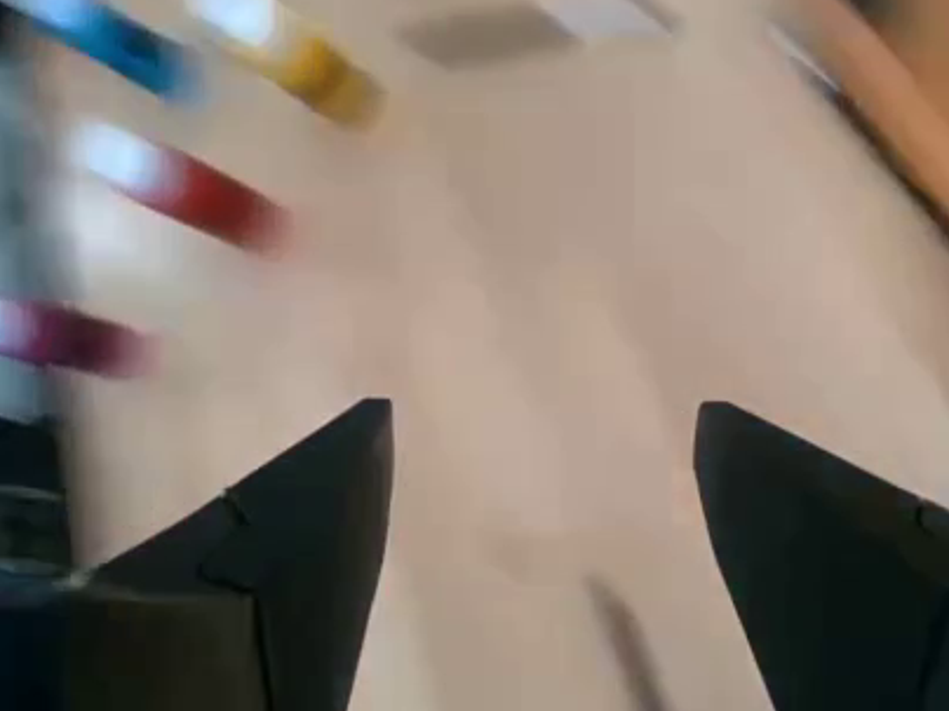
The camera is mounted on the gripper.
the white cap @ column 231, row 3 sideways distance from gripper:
left 125 millimeters
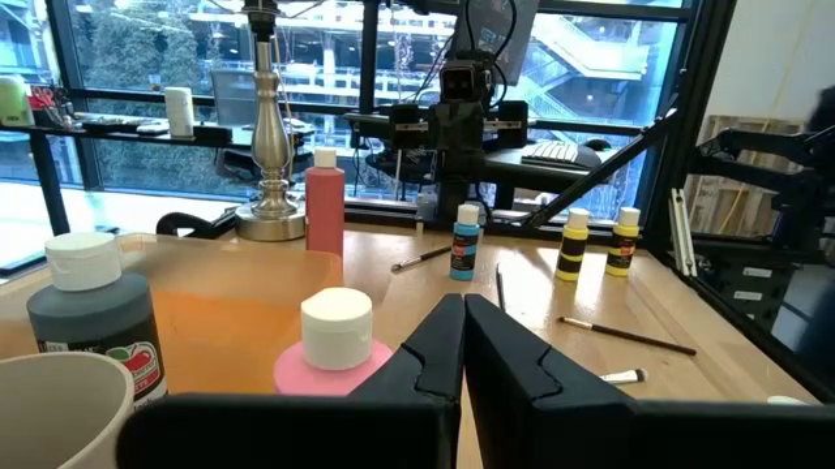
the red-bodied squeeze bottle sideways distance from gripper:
left 128 millimeters
